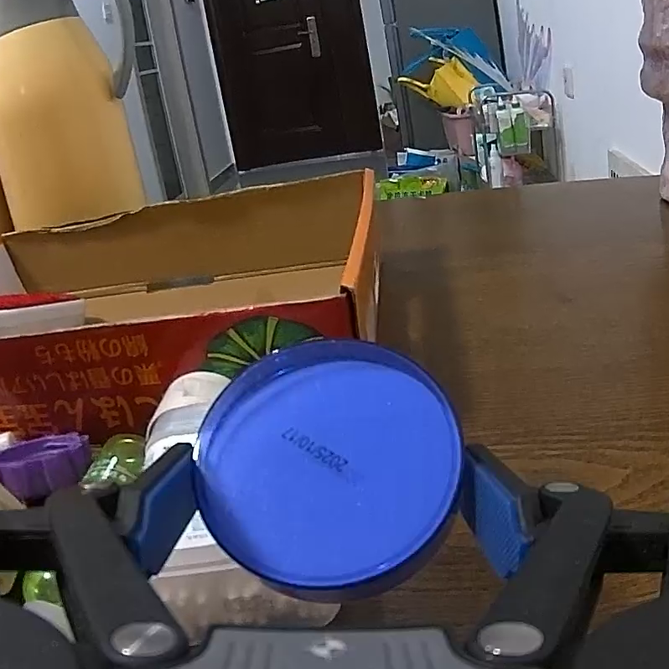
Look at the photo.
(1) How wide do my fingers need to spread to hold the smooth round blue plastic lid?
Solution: For the smooth round blue plastic lid, the width is 0.057 m.
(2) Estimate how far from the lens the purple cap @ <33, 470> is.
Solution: The scene depth at the purple cap @ <33, 470> is 0.251 m.
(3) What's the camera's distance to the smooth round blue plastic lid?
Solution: The scene depth at the smooth round blue plastic lid is 0.130 m.
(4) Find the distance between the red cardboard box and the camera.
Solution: The red cardboard box has a depth from the camera of 0.480 m.
